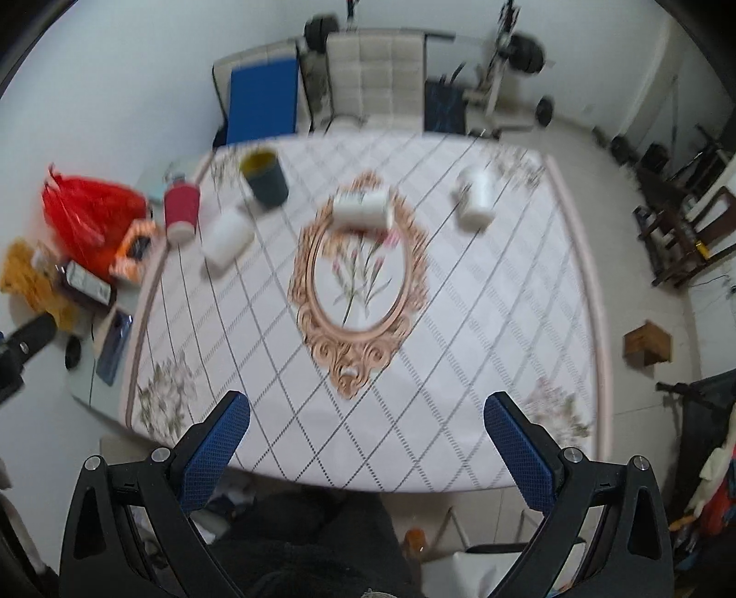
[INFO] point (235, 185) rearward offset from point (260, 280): 8 cm
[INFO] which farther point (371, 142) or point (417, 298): point (371, 142)
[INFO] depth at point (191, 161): 60 cm
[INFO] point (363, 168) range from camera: 52 cm
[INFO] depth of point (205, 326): 43 cm
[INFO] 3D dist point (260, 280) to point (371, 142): 39 cm
